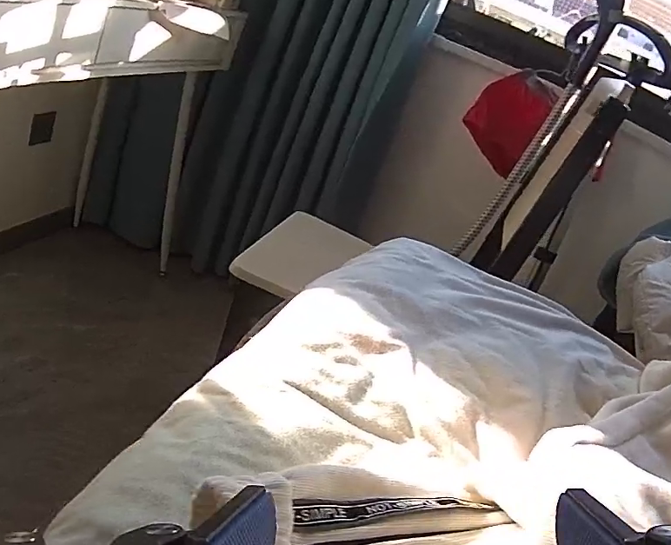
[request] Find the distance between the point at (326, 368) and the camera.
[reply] 45.8cm
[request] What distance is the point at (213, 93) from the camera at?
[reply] 173.9cm
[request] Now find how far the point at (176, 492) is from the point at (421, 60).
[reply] 150.7cm
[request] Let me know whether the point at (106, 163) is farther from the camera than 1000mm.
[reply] yes
